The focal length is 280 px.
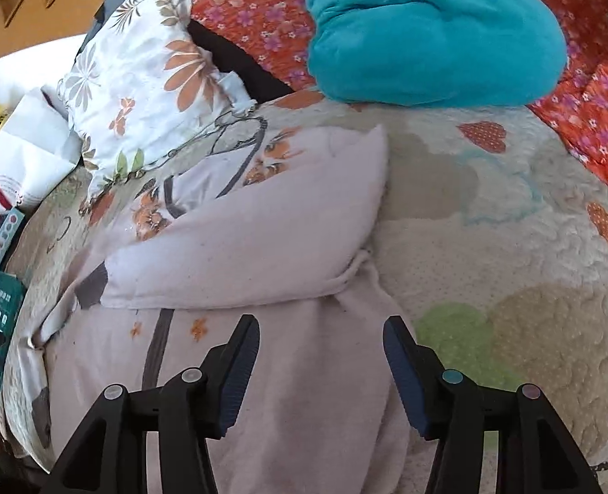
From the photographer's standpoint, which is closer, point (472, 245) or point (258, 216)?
point (472, 245)

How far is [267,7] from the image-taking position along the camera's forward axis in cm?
35.5

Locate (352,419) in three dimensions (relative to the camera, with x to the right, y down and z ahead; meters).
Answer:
(0.027, 0.100, 0.140)

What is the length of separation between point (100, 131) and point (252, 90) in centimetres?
33.7

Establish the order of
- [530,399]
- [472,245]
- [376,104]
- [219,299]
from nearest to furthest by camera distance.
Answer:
[530,399] < [472,245] < [219,299] < [376,104]

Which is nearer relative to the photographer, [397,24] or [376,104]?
[397,24]

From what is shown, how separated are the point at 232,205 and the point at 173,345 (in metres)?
0.14

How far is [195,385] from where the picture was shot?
0.245 feet

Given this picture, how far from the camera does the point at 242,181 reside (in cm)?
30.9

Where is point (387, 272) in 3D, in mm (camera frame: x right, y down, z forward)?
(59, 18, 194)

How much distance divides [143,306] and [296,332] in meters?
0.17

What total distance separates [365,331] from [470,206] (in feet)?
0.44

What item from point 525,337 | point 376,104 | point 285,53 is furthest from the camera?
point 285,53

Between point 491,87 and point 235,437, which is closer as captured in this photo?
point 235,437

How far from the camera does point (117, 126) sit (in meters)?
0.42

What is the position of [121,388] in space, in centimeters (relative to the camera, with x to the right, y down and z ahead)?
(-5.9, 4.5, 6.8)

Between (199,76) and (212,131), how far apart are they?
0.10 meters

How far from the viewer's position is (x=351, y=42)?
0.26 metres

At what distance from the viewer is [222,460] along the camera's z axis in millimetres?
143

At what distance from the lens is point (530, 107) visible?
0.24 meters

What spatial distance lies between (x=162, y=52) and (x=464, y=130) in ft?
1.58

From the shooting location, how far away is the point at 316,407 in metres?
0.15

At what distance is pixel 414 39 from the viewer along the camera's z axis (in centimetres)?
22.7
